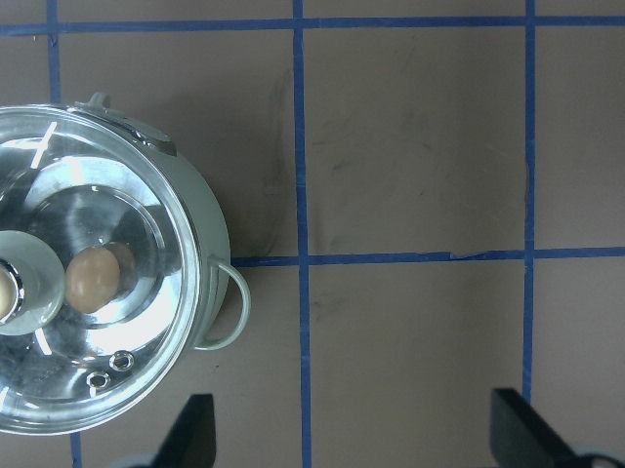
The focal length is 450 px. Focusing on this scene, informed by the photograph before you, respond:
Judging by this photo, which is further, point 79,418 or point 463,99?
point 463,99

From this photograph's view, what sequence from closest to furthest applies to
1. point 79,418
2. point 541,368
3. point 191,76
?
point 79,418 < point 191,76 < point 541,368

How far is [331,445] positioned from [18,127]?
415 mm

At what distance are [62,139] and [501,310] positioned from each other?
1.446 feet

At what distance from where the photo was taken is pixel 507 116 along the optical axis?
1.521ft

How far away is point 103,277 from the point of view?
369 millimetres

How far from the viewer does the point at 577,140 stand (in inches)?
18.41

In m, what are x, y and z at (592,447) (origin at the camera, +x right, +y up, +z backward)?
(0.301, -0.238, -0.492)

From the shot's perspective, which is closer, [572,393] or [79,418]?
[79,418]

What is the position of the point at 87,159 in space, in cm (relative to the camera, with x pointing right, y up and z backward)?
(-19.5, 6.0, -38.0)

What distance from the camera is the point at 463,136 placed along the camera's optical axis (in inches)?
18.25

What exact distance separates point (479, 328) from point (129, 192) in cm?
37.2

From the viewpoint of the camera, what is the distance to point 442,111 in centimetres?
46.1

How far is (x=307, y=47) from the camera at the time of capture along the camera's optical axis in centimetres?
45.2

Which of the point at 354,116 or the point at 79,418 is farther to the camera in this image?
the point at 354,116

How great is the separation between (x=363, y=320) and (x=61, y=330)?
284 millimetres

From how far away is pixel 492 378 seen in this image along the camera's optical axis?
1.585 ft

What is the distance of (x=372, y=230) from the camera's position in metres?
0.468

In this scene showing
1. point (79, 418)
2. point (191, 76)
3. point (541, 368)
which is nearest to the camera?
point (79, 418)

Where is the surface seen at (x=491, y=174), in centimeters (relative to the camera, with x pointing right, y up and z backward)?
(17.9, 5.9, -46.7)

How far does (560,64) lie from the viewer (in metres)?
0.461

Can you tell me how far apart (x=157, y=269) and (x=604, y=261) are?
0.454 meters

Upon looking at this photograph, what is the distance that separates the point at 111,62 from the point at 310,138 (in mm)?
210
